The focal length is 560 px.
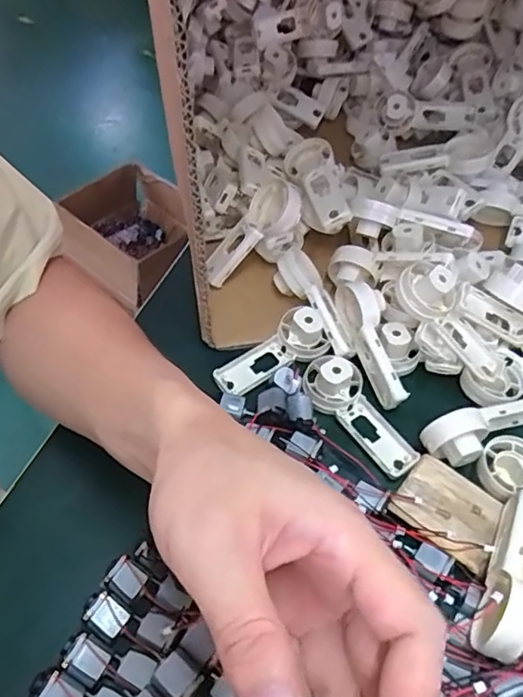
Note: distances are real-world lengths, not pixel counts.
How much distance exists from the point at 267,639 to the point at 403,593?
0.04 meters

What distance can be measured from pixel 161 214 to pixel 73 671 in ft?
3.96

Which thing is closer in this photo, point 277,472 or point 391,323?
point 277,472

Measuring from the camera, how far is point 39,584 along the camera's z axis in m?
0.32

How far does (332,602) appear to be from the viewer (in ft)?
0.64

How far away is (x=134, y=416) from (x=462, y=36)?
0.55 meters

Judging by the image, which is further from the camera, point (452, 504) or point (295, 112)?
point (295, 112)

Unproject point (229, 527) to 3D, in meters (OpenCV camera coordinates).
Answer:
(-0.011, 0.059, 0.181)

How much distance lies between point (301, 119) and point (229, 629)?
0.49 meters

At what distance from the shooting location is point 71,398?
0.976 ft

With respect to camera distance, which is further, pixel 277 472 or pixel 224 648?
pixel 277 472

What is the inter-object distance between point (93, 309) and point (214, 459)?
16.8 centimetres

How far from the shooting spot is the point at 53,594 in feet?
1.02

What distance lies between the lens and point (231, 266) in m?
0.42

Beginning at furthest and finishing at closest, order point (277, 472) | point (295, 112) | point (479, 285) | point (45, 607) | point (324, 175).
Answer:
point (295, 112) > point (324, 175) > point (479, 285) > point (45, 607) > point (277, 472)

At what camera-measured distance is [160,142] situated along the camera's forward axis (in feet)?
7.50

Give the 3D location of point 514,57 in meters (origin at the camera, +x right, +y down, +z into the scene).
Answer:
(0.247, -0.285, 0.555)

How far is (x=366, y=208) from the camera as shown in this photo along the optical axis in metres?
0.41

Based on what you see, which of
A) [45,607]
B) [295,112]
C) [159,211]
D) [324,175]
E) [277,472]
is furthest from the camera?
[159,211]

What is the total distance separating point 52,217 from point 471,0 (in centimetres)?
45.4

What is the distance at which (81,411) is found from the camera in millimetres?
292

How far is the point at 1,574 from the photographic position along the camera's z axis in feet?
1.05

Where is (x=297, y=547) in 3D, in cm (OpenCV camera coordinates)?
(1.2, 6.6, 18.4)
